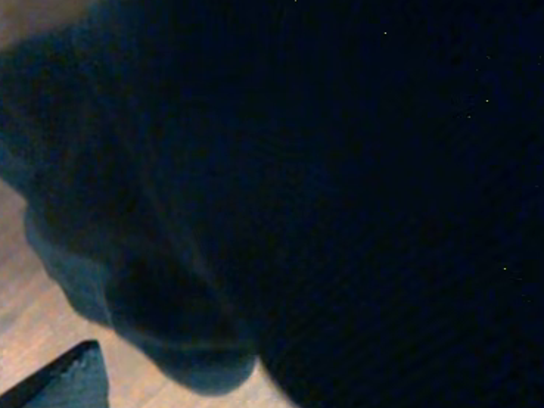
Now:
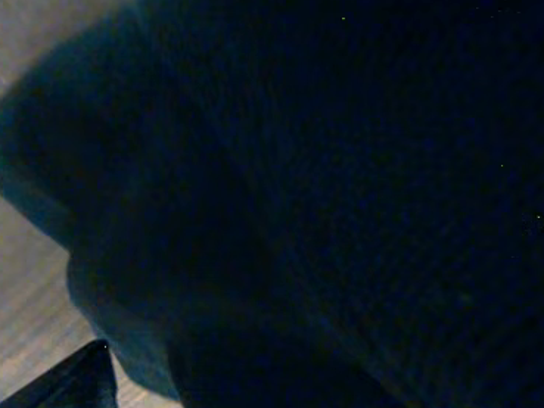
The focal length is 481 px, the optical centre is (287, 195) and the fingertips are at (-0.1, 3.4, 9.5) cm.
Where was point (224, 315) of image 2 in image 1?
[142, 244]
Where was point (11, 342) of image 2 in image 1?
out of view
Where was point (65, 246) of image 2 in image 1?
[21, 194]
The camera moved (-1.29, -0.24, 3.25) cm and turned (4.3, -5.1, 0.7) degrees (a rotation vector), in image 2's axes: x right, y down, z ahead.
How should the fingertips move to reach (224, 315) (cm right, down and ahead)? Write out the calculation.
Match in image 1: (142, 244)
Lens distortion: small
Corrected for the turn = (142, 244) rotated by (-4.3, 5.1, -0.7) degrees = (187, 281)
Disparity in x = 187 − 224 = -37 px
Pixels from centre = 187 − 287 = -100 px
Depth = (focal length × move right − pixels from centre × move ahead) ÷ disparity = (481 × (-1.29) − (-100) × 3.25) ÷ (-37) = (-620.49 − (-325)) ÷ (-37) = -295.49 ÷ (-37) = 8.0 cm
Right of the camera = (x − centre x) × depth ÷ focal length = (224 − 287) × 8.0 ÷ 481 = -1.0 cm
Down from the camera = (y − centre y) × depth ÷ focal length = (315 − 195) × 8.0 ÷ 481 = 2.0 cm
Offset = (right, down, depth) − fingertips = (-1.0, 2.0, 8.0) − (-0.1, 3.4, 9.5) = (-0.9, -1.4, -1.5) cm
Would closing now pinch that exact spot? no
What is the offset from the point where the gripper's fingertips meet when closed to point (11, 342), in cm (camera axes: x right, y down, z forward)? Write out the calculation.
Match in image 1: out of view, so can't triangulate
Depth ≈ 16.5 cm
Right of the camera = (x − centre x) × depth ÷ focal length = (11 − 287) × 16.5 ÷ 481 = -9.5 cm
Down from the camera = (y − centre y) × depth ÷ focal length = (342 − 195) × 16.5 ÷ 481 = 5.0 cm
Offset = (right, down, depth) − fingertips = (-9.5, 5.0, 16.5) − (-0.1, 3.4, 9.5) = (-9.4, 1.6, 7.0) cm
Would closing now pinch that exact spot? no
